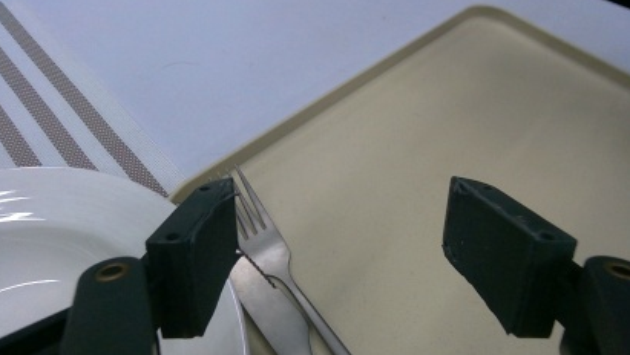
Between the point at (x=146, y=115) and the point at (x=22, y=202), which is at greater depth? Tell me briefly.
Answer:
The point at (x=146, y=115) is farther.
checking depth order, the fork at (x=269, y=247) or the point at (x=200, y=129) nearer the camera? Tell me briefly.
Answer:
I'd say the fork at (x=269, y=247).
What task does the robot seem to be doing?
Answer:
Handling tableware, perhaps setting or clearing a table
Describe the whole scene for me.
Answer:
Two dark gripper fingers reach in from the left and right over a beige tray. A metal fork and another metal utensil lie on the tray beside a shiny white plate. Behind them is a pale cloth surface, with brownish stripes at the upper left.
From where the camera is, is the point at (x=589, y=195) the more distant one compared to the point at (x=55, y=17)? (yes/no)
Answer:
no
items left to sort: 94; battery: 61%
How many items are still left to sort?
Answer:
There are 94 items left to sort.
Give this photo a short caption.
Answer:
Robot gripper above a tray with cutlery
